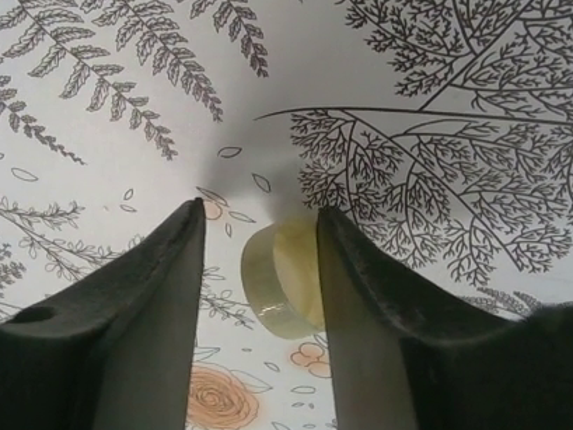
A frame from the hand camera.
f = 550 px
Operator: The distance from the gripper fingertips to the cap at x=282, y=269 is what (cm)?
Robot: About 1.7cm straight-line.
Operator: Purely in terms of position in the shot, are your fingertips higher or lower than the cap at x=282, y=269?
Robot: The fingertips are higher in the shot.
